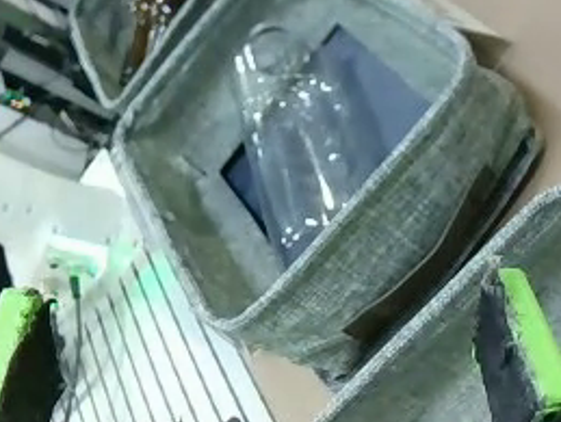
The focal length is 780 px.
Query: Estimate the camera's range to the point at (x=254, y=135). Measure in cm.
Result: Its depth is about 66.5 cm.
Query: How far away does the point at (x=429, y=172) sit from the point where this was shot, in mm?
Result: Depth: 425 mm.
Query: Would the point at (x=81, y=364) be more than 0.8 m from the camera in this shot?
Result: yep
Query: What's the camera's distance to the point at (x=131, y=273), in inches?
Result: Close to 40.1 in.
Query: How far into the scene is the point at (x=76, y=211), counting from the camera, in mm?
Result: The point at (x=76, y=211) sits about 1031 mm away.
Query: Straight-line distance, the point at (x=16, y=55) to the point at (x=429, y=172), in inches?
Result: About 84.4 in apart.
